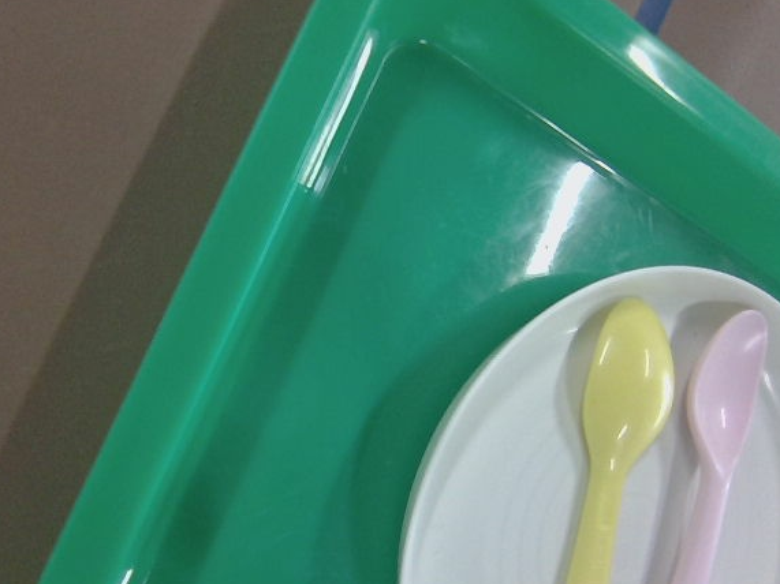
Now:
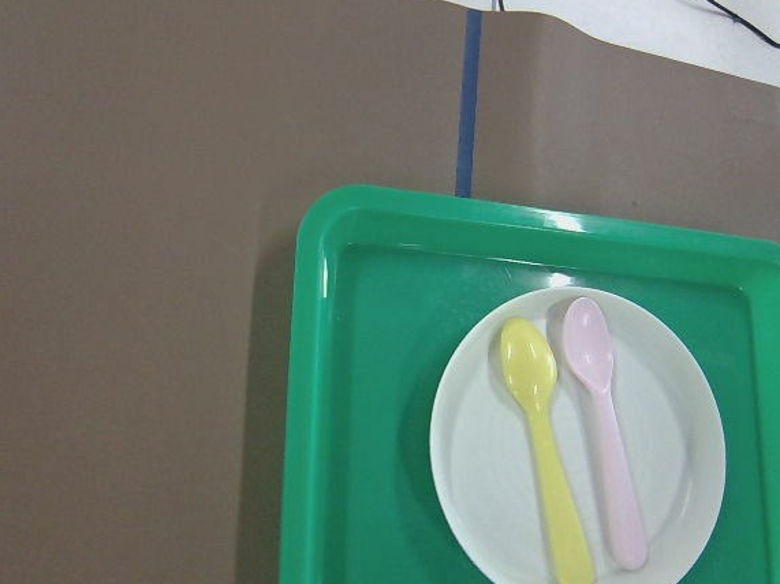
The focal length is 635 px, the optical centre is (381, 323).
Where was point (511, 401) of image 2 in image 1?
[574, 437]
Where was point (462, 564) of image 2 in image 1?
out of view
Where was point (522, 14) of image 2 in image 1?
out of view
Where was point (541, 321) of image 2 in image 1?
[670, 321]
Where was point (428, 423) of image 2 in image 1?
[425, 423]
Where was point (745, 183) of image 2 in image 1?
out of view
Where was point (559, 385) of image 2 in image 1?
[657, 437]
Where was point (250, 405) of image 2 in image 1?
[109, 266]
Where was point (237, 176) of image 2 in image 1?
out of view
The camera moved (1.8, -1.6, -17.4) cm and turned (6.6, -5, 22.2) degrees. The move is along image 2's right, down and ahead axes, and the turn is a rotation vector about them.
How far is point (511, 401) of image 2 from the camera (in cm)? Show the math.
Match in image 1: (574, 437)
Lens distortion: small
With the camera's turn undone = (574, 437) rotated by (-6.6, 5, -22.2) degrees = (685, 420)
Disparity in x = 685 - 511 = 174 px
Pixels from centre = 685 - 381 = 304 px
Depth = (focal length × move right - pixels from centre × move ahead) / disparity = (635 × 1.8 - 304 × (-17.4)) / 174 = (1143 - (-5289.6)) / 174 = 6432.6 / 174 = 37.0 cm
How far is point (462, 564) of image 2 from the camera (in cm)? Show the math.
Match in image 1: out of view, so can't triangulate
Depth by eye ≈ 35.1 cm
